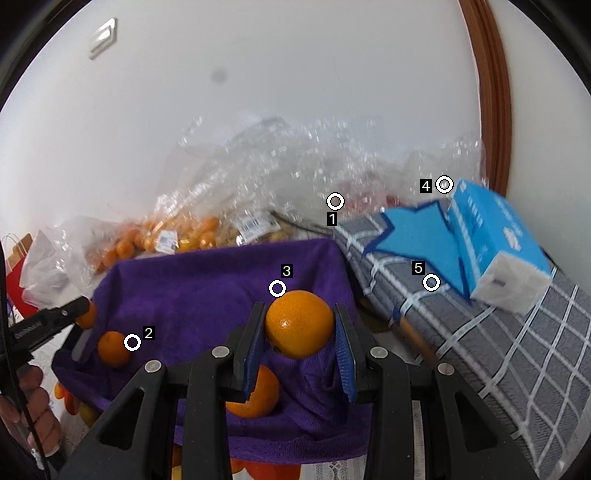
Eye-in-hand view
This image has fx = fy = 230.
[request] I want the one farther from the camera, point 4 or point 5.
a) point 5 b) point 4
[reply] b) point 4
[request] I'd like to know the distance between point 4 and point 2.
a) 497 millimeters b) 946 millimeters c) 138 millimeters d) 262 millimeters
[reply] a) 497 millimeters
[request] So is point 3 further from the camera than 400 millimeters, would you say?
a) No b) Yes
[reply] a) No
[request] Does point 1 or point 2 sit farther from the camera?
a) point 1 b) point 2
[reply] a) point 1
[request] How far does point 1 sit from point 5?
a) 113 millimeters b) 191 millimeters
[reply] b) 191 millimeters
